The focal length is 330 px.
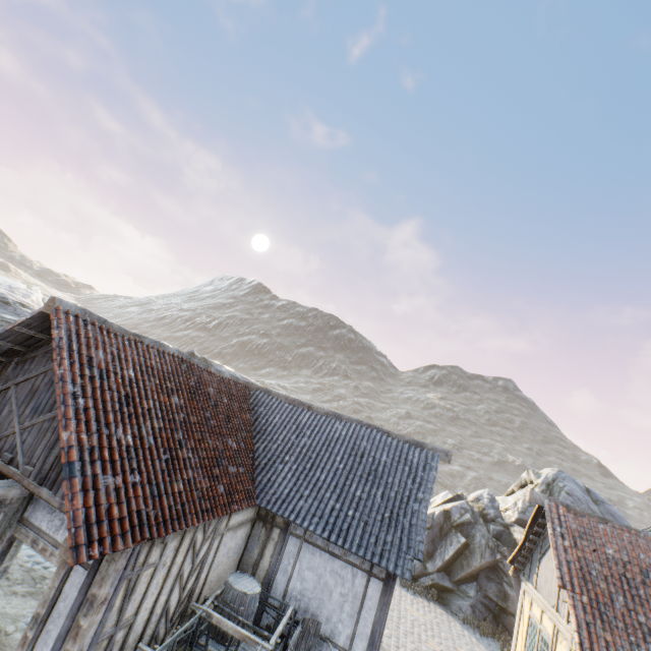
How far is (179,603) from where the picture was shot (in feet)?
22.3

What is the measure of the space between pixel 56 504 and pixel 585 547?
491 inches

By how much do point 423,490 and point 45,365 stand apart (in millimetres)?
9686

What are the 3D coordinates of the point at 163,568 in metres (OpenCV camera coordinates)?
(-3.02, 4.51, 6.05)

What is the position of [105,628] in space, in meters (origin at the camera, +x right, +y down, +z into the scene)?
(-3.43, 4.71, 5.06)

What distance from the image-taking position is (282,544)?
9242 millimetres

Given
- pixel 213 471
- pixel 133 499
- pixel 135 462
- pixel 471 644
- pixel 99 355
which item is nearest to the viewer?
pixel 133 499

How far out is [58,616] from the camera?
4.84 metres

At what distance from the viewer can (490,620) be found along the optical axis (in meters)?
14.0

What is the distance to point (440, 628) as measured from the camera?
12445mm

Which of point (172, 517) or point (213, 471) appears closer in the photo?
point (172, 517)

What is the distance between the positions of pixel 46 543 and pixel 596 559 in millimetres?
12562

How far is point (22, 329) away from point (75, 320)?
914 mm

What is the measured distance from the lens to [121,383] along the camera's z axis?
649 cm

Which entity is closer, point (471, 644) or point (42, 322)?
point (42, 322)

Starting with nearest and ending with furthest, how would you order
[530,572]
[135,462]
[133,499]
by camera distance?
[133,499], [135,462], [530,572]

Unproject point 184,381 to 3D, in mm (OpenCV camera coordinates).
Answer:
(-3723, 1492, 8602)

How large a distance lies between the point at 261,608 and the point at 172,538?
14.4 ft

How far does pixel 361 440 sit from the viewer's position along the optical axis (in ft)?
35.4

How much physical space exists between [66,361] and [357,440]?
326 inches

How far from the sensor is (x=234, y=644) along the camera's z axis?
25.3 ft

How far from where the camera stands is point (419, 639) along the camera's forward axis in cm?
1115

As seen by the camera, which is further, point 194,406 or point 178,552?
point 194,406
